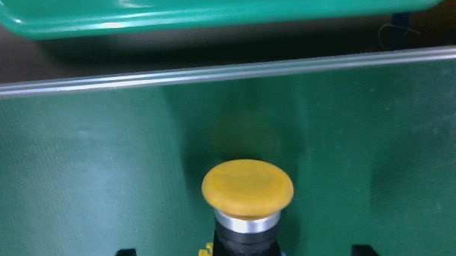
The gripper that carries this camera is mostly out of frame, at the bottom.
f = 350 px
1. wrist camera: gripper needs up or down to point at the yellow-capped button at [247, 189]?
Up
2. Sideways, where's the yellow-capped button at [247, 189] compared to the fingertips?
2 millimetres to the right
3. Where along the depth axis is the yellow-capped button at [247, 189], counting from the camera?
152 millimetres
